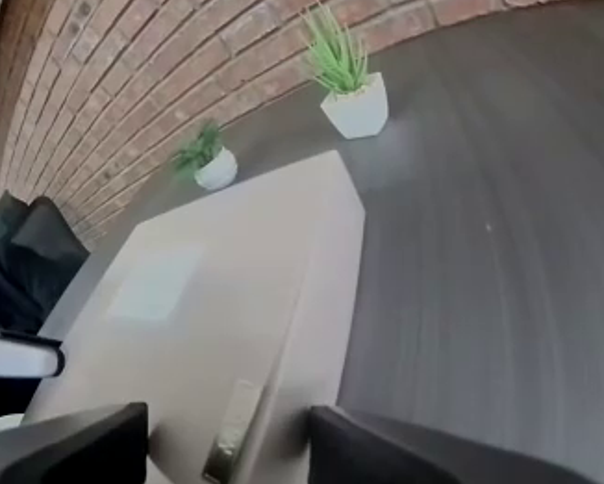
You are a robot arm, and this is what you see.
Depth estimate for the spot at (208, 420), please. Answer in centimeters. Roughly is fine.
8

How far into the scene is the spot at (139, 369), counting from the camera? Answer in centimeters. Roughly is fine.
10

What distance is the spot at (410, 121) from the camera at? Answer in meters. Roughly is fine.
0.28

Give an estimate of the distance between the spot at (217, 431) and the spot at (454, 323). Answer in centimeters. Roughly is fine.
12

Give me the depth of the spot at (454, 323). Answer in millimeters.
139

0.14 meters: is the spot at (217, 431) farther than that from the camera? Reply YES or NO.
NO

